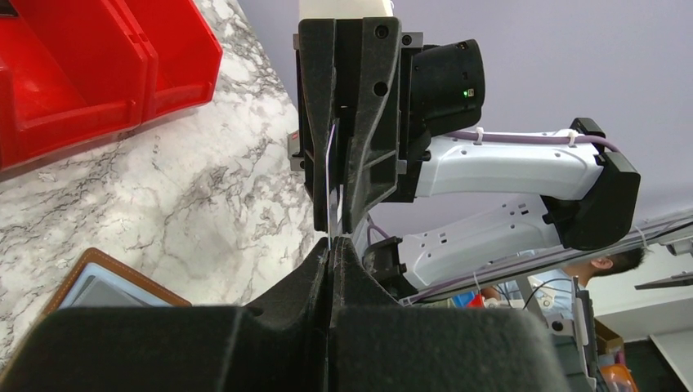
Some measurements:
Prompt: What depth would a depth sensor at the camera report for the point at <202, 256> in centimeters?
Response: About 37.5 centimeters

Prompt: What depth would a depth sensor at the camera report for the point at <390, 98> in centimeters?
Response: About 21.0 centimeters

Prompt: What depth would a depth sensor at the camera report for the point at <498, 102> in centimeters?
Response: About 66.6 centimeters

